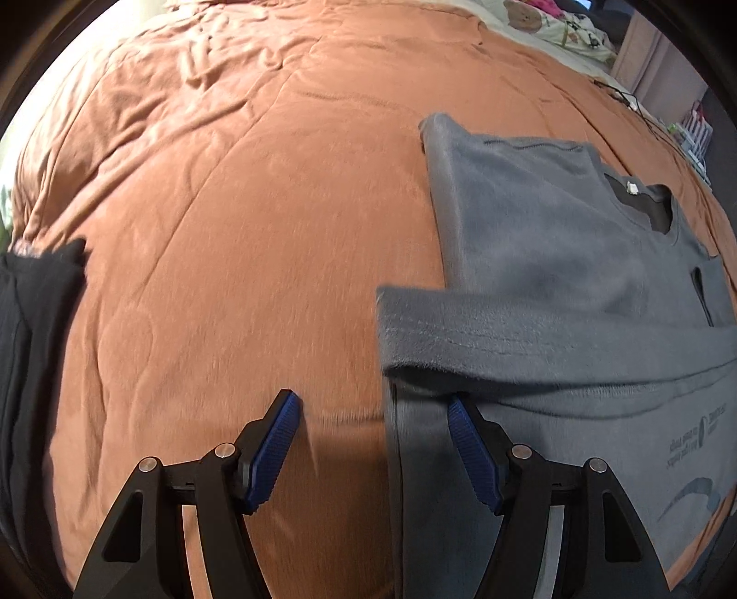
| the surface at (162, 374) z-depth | 11.4 cm. |
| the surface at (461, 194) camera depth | 14.5 cm. |
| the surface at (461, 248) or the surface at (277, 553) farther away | The surface at (461, 248). |
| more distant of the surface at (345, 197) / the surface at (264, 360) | The surface at (345, 197). |
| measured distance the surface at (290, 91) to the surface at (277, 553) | 37.4 cm. |
